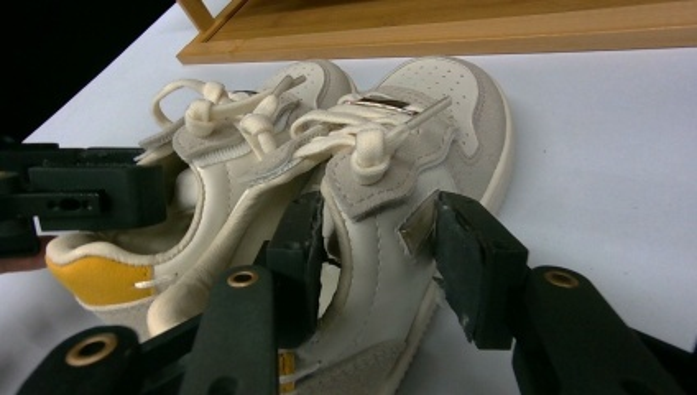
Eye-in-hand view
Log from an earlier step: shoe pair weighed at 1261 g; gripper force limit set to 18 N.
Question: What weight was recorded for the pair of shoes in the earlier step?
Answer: 1261 g

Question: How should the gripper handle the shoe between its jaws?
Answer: It should grip the shoe gently by its side and avoid snagging the laces.

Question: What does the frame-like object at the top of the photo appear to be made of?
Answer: Light-coloured wood

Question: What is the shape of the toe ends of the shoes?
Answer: The toe ends of the shoes are rounded.

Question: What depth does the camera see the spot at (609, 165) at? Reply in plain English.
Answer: The z-distance from the camera to the spot at (609, 165) is 0.136 metres.

